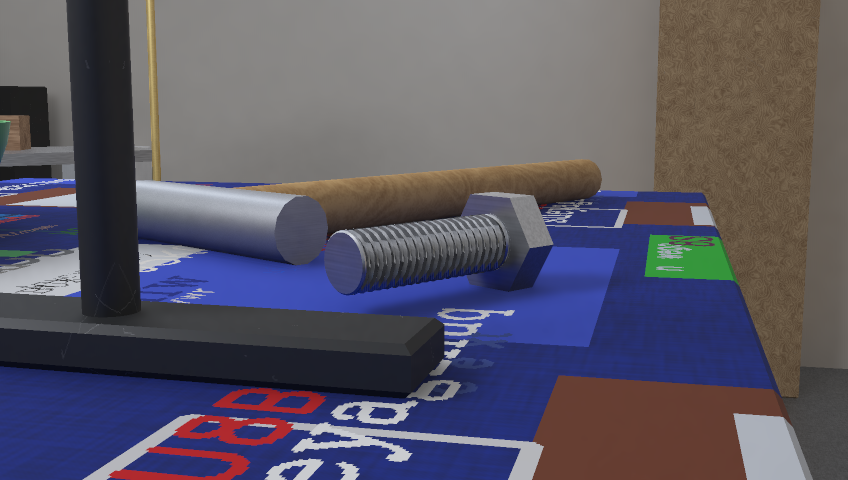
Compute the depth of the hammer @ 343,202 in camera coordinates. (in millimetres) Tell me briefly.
The camera is 452 millimeters from the hammer @ 343,202.
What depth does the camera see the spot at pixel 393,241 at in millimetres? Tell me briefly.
Its depth is about 292 millimeters.
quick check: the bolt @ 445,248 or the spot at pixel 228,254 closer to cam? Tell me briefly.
Closer: the bolt @ 445,248
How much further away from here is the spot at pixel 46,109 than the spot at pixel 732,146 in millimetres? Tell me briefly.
583 millimeters, approximately.
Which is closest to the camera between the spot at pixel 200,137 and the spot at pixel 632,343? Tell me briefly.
Pretty sure it's the spot at pixel 632,343.
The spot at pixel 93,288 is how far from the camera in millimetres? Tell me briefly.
It's about 233 millimeters away.
